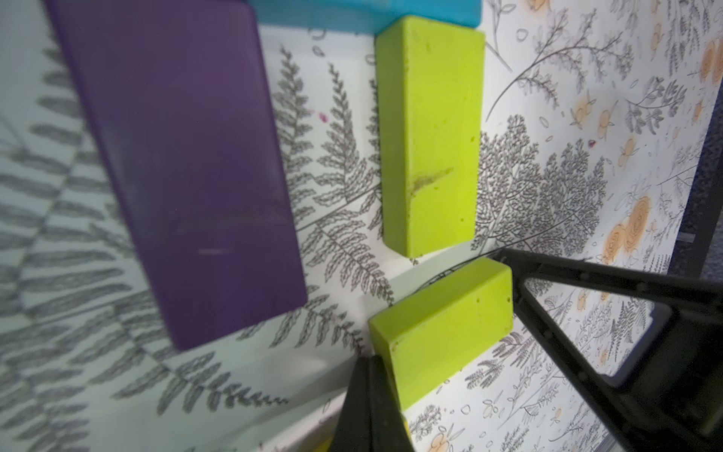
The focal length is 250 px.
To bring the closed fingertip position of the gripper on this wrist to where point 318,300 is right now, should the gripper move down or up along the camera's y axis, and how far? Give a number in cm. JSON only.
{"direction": "up", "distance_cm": 2.8}

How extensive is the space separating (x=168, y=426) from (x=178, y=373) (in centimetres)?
1.4

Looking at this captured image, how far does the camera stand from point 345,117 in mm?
73

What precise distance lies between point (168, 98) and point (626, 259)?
12.38 inches

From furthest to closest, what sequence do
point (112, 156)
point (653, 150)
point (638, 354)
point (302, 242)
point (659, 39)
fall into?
point (653, 150) > point (659, 39) > point (638, 354) > point (302, 242) > point (112, 156)

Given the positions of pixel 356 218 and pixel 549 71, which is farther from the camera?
pixel 549 71

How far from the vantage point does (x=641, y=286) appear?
0.088m

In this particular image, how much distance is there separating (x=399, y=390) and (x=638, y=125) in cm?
22.8

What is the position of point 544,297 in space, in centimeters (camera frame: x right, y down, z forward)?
(11.1, 4.2, 15.7)

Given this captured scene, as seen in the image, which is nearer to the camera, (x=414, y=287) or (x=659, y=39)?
(x=414, y=287)

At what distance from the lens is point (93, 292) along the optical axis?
55 mm

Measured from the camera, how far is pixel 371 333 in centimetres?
9.3

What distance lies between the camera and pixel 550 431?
213 mm

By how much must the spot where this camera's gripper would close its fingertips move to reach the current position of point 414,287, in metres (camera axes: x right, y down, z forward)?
(0.020, -0.027, 0.006)

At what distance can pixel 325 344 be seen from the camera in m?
0.086

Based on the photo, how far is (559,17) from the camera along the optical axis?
0.110 m

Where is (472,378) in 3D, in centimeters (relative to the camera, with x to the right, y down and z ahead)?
(5.7, 7.7, 13.6)

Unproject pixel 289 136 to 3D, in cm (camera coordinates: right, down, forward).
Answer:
(-2.0, -2.2, 6.7)

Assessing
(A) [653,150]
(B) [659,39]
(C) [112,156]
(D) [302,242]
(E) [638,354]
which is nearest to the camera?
(C) [112,156]

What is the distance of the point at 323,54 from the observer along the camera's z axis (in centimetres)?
6.7

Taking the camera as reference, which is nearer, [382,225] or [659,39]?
[382,225]

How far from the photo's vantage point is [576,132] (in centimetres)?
13.6

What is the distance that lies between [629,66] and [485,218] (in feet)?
0.449

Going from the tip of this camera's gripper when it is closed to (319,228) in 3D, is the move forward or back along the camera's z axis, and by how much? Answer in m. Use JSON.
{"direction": "back", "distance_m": 0.019}

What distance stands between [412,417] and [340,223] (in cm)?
9.8

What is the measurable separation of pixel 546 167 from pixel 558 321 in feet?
0.358

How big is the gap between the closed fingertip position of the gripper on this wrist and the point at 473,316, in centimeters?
4.6
